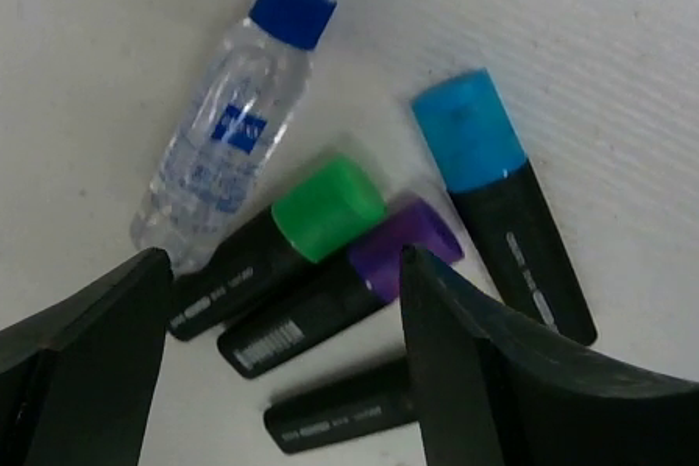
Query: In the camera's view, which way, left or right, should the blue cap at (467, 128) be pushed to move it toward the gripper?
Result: left
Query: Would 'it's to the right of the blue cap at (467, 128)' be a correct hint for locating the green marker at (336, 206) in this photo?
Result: no
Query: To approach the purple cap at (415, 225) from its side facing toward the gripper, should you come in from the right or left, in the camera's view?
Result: left
